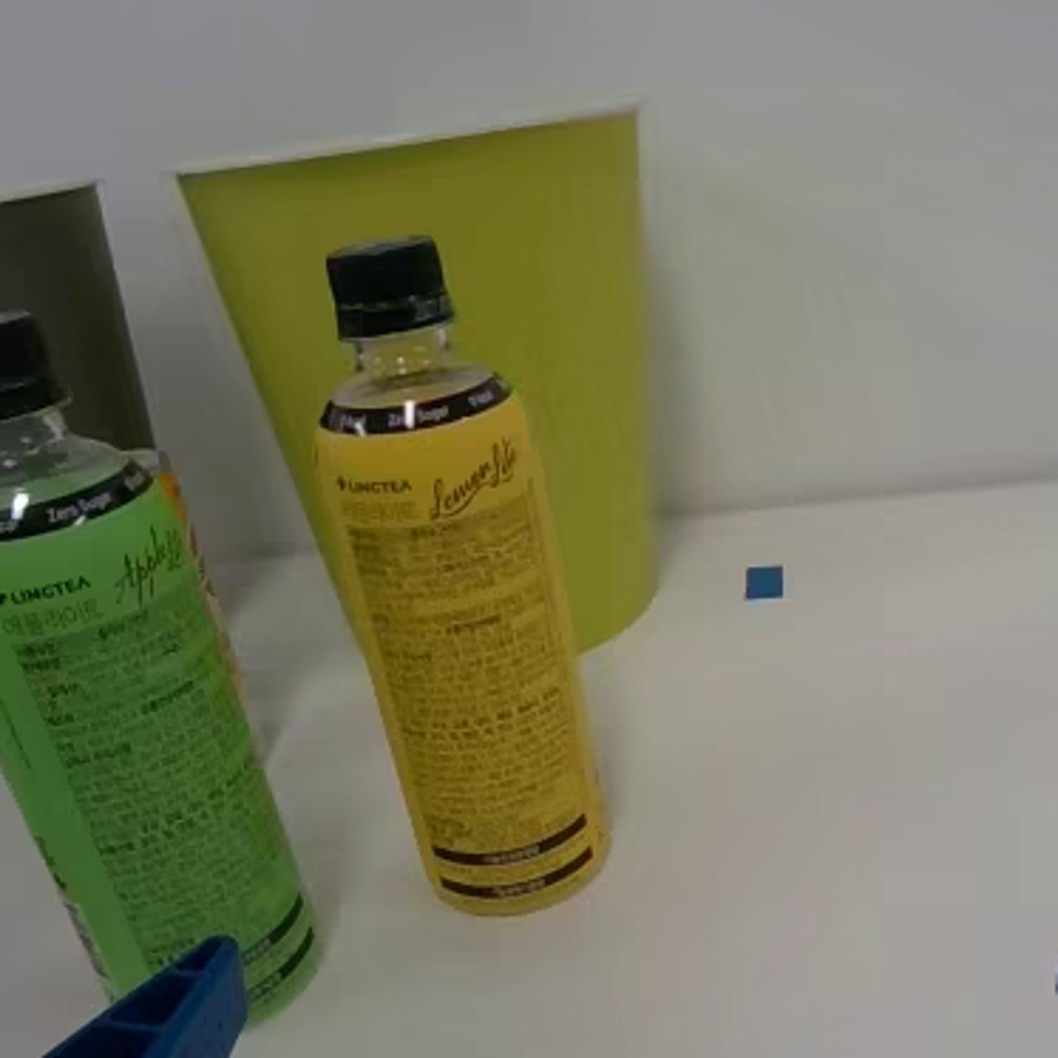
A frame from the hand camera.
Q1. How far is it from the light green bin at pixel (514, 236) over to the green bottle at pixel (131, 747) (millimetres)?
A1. about 241 millimetres

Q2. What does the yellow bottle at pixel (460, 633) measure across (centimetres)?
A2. about 5.9 centimetres

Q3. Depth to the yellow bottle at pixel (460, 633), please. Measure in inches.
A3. about 12.4 inches

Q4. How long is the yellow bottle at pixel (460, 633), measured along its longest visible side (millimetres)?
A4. about 206 millimetres

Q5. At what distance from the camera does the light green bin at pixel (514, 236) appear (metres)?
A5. about 0.422 metres

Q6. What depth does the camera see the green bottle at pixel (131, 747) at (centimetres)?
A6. about 28.3 centimetres

